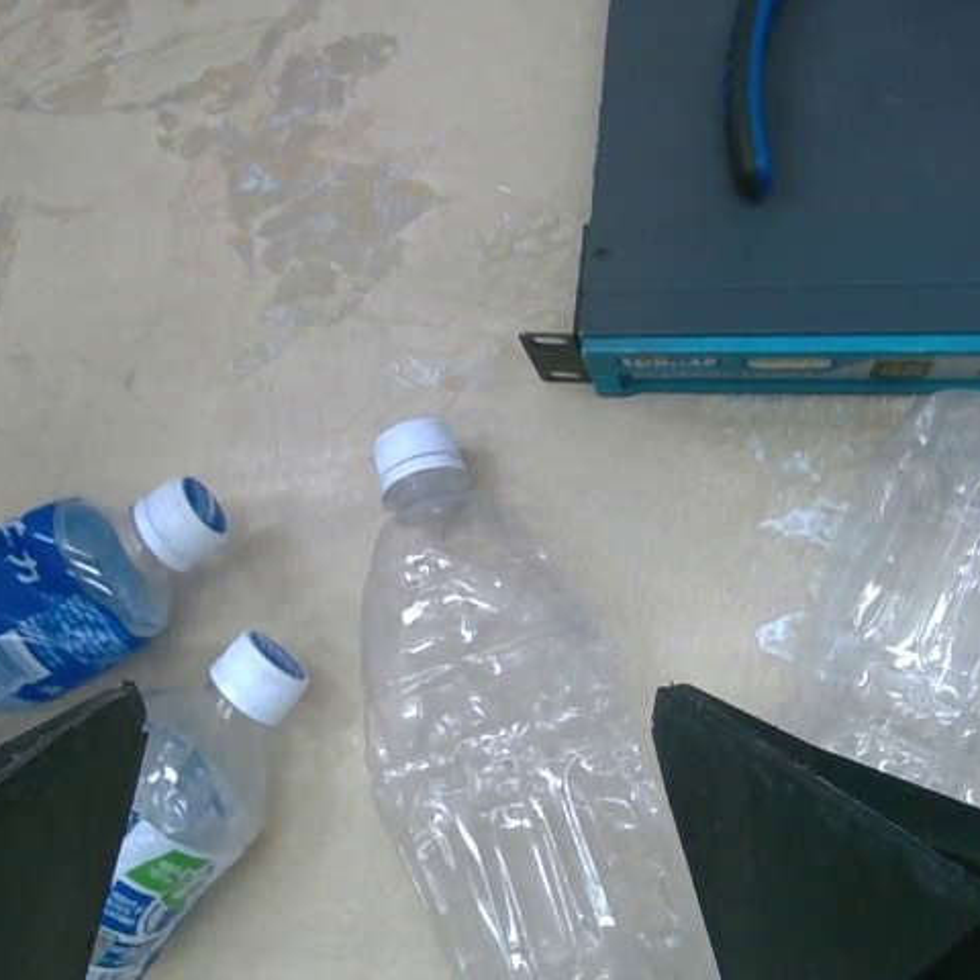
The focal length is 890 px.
The forward distance from the fingertips along the approach axis to the white cap at pixel (260, 678) is 9.4 cm.
From where the picture was taken, the bottle cap at pixel (417, 444) is about 31.1 cm away.
The blue-labelled bottle at pixel (43, 607) lies ahead of the gripper tips, along the gripper axis, by 12.0 cm.
To line the gripper up with the white cap at pixel (260, 678), it needs to move 4.6 cm to the left.
